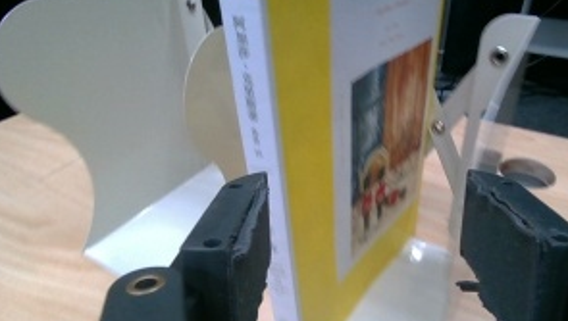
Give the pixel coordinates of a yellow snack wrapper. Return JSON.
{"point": null}
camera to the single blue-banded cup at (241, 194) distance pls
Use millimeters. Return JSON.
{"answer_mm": null}
Which one is less deep in the scene, the surface at (235, 22) or the book at (310, 135)? Return JSON.
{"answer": "surface at (235, 22)"}
